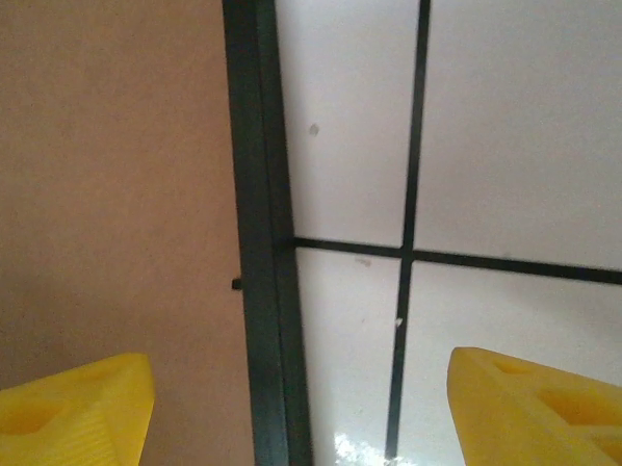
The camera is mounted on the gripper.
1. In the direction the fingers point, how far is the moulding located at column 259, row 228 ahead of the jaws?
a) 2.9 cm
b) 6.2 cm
b) 6.2 cm
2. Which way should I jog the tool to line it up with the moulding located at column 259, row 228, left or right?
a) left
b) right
a) left
